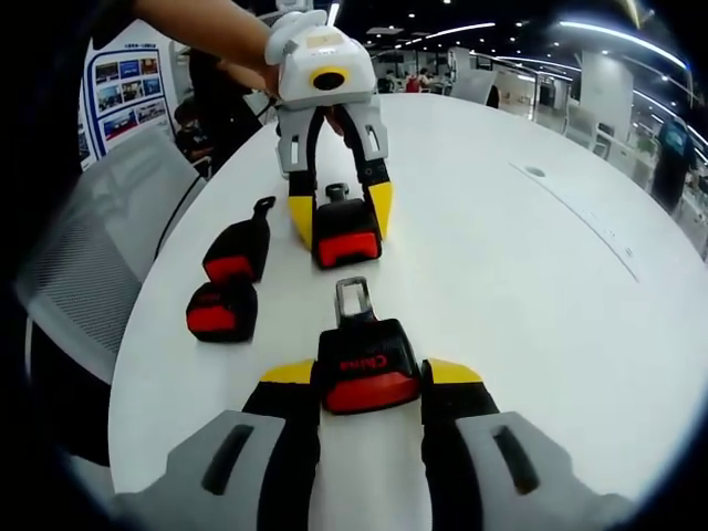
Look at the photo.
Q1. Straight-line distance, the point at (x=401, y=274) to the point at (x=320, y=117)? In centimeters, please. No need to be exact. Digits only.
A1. 16

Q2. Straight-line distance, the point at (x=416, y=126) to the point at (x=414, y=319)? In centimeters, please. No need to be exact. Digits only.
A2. 58

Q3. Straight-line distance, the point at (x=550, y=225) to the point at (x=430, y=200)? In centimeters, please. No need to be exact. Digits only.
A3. 16

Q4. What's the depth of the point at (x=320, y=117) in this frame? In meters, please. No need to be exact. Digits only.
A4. 0.19

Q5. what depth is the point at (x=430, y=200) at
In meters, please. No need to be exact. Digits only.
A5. 0.26

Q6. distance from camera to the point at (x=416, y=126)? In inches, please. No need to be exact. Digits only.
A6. 21

